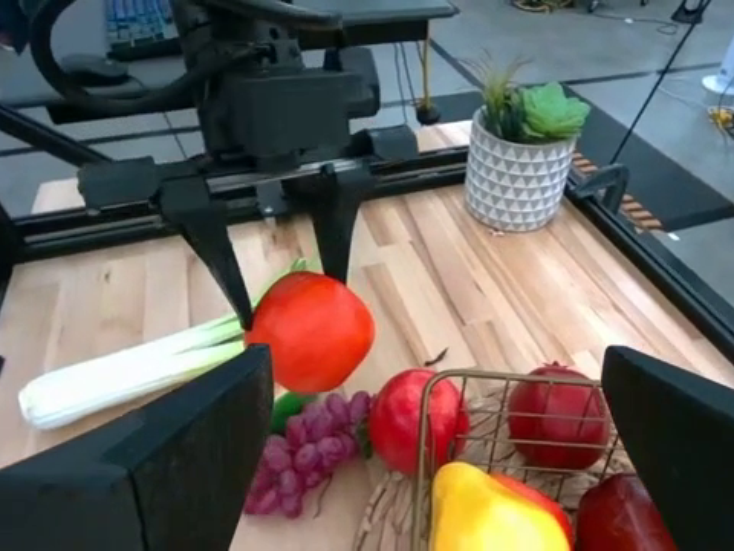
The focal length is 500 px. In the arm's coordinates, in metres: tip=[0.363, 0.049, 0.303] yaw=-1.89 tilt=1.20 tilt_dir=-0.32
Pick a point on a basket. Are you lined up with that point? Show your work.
Basket: pixel (395, 527)
Where the gripper would land if lowered vertically: below the picture
Gap right in the picture ~ -0.015 m
Gap up in the picture ~ 0.084 m
Picture right, in the arm's axes = (cos(yaw), sin(yaw)) = (cos(-1.89), sin(-1.89)) = (-0.314, -0.949)
Picture up, in the arm's axes = (-sin(yaw), cos(yaw)) = (0.949, -0.314)
Move = gap right * picture right + gap up * picture up = -0.015 * (-0.314, -0.949) + 0.084 * (0.949, -0.314) = (0.084, -0.012) m
Goal = tip + move = (0.363, 0.049) + (0.084, -0.012) = (0.447, 0.037) m
Length of the move = sqrt(0.084**2 + (-0.012)**2) = 0.085 m
Lined up (within 0.02 m)? 0.085 >= 0.02, so no
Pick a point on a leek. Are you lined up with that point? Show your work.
Leek: pixel (100, 383)
Where the gripper would land if lowered vertically: below the picture
Gap right in the picture ~ -0.274 m
Gap up in the picture ~ 0.193 m
Picture right, in the arm's axes = (cos(yaw), sin(yaw)) = (cos(-1.89), sin(-1.89)) = (-0.314, -0.949)
Picture up, in the arm's axes = (-sin(yaw), cos(yaw)) = (0.949, -0.314)
Move = gap right * picture right + gap up * picture up = -0.274 * (-0.314, -0.949) + 0.193 * (0.949, -0.314) = (0.269, 0.199) m
Goal = tip + move = (0.363, 0.049) + (0.269, 0.199) = (0.632, 0.248) m
Length of the move = sqrt(0.269**2 + 0.199**2) = 0.335 m
Lined up (within 0.02 m)? 0.335 >= 0.02, so no
